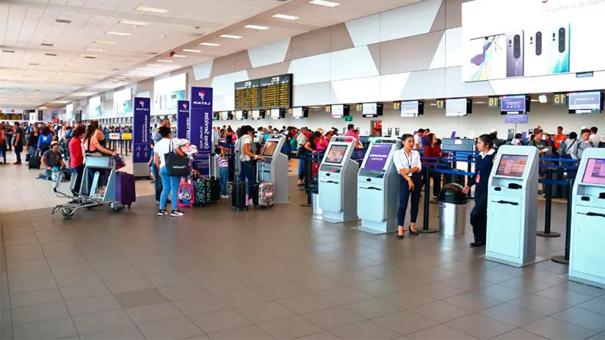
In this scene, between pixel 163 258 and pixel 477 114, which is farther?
pixel 477 114

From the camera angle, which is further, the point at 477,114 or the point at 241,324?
the point at 477,114

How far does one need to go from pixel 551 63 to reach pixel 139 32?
11.6m

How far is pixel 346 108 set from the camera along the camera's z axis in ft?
53.5

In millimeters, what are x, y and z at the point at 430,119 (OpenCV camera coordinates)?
(4207, -1664, 16531)

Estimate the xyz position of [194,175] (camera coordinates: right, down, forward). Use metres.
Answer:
(-2.31, 0.13, 10.75)

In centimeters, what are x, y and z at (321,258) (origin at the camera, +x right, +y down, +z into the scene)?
(25, 112, 638)

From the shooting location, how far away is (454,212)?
7.94 m

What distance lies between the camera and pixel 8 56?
20.7 meters

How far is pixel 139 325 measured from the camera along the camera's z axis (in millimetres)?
4082

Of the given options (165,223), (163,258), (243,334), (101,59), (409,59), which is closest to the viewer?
(243,334)

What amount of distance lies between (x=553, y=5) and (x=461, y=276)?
7.55m

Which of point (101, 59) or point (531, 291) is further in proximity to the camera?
point (101, 59)

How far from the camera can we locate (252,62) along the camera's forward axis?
20.9m

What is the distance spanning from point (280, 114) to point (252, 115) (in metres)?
1.92

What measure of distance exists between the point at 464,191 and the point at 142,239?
4891 mm

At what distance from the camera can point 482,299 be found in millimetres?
4891

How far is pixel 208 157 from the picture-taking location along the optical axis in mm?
11977

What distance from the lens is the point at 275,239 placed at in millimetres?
7465

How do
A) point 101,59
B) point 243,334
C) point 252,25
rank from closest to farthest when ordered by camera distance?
point 243,334
point 252,25
point 101,59

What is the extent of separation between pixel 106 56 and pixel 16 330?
62.5 feet

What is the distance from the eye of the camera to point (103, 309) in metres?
4.44

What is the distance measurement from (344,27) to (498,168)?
1060 centimetres
